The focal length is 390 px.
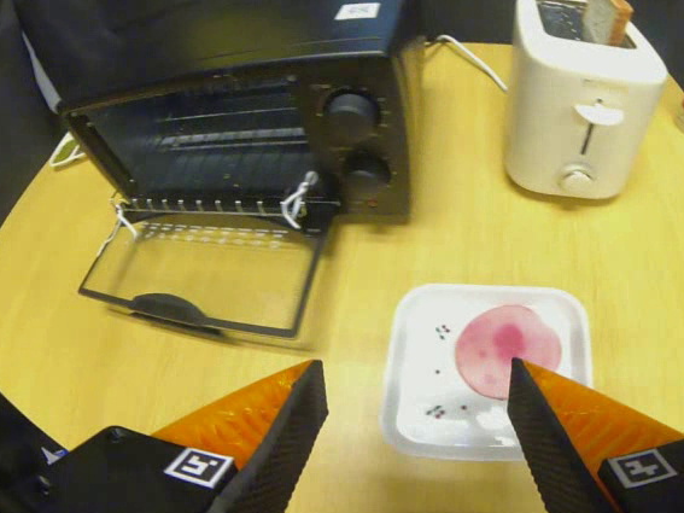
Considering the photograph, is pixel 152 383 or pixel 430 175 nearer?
pixel 152 383

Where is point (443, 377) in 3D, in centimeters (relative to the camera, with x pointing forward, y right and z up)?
(26.3, 6.8, -10.2)

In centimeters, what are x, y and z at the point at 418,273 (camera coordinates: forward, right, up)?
(32.9, 6.4, -1.7)

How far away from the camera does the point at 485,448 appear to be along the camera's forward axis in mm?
218

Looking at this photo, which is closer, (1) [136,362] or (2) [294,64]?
(2) [294,64]

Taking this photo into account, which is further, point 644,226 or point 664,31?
point 664,31

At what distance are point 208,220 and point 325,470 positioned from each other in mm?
306

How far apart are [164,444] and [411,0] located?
15.34 inches

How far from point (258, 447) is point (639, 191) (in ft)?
1.402

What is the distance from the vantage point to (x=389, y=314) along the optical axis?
30.8 centimetres

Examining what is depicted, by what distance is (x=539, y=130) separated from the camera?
0.274 m

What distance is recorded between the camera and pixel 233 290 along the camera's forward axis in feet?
1.193

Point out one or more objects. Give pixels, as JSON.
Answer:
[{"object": "flat pink food", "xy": [507, 351]}, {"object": "open toaster oven", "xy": [246, 120]}]

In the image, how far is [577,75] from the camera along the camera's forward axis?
212 mm

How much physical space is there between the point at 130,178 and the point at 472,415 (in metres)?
0.429

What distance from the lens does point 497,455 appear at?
0.695ft

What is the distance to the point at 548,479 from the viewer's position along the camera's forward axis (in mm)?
81

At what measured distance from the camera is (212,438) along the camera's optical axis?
0.094 meters
